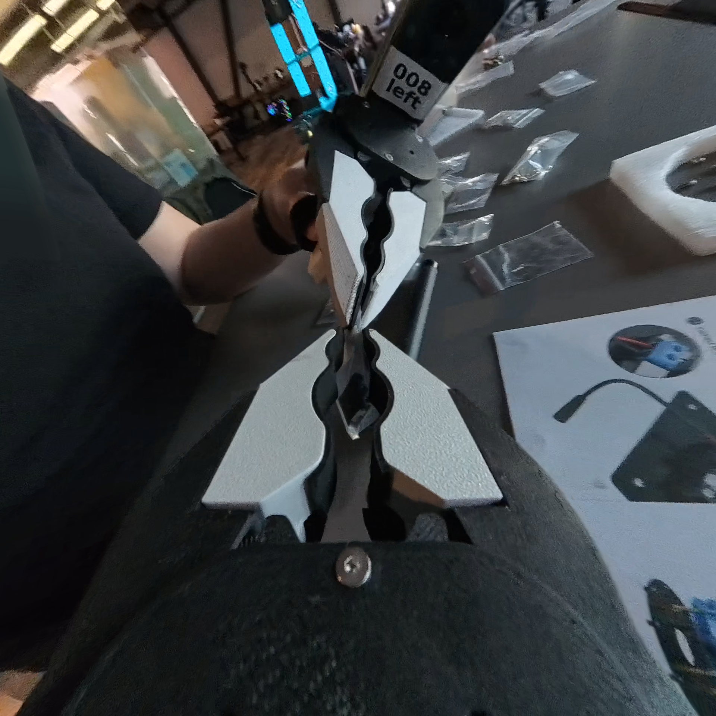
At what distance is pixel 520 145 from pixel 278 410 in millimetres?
411

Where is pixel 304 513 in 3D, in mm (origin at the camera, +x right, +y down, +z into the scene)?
(-13, 37, 72)

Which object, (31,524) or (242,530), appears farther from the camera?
(31,524)

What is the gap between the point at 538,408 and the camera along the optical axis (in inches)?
6.29

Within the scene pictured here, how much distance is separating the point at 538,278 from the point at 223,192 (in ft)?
6.783

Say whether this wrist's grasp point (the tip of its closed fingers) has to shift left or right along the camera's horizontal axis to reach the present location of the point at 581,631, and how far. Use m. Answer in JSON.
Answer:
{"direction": "right", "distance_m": 0.034}

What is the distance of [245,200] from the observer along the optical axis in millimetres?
1894

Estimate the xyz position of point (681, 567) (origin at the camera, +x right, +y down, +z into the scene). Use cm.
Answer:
(11.1, 7.2, 10.3)

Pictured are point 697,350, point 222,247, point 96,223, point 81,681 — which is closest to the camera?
point 81,681

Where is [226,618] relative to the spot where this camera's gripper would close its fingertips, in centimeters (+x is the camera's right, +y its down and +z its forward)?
(-1.8, 5.2, -10.9)

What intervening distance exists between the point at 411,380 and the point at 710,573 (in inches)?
4.64

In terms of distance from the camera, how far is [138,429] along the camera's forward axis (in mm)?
251

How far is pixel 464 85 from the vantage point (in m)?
0.525

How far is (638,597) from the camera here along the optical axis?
0.334ft

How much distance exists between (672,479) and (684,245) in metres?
0.153

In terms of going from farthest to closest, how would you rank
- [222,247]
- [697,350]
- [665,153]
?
[222,247], [665,153], [697,350]

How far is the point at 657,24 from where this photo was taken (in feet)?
1.263

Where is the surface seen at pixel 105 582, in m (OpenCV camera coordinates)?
(-0.044, 0.039, 0.052)

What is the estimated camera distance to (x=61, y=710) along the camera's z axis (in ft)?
0.129

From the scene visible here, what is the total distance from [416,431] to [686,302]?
190 millimetres

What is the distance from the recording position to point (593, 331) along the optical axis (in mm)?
175

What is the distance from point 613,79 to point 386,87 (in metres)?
0.350

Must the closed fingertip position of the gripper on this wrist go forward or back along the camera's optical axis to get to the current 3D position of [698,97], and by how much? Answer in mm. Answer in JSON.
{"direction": "forward", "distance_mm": 111}

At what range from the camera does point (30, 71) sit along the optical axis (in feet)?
7.390

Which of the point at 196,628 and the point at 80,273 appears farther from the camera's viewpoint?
the point at 80,273

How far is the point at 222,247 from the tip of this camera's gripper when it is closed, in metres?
0.257

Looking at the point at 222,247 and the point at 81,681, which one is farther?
the point at 222,247
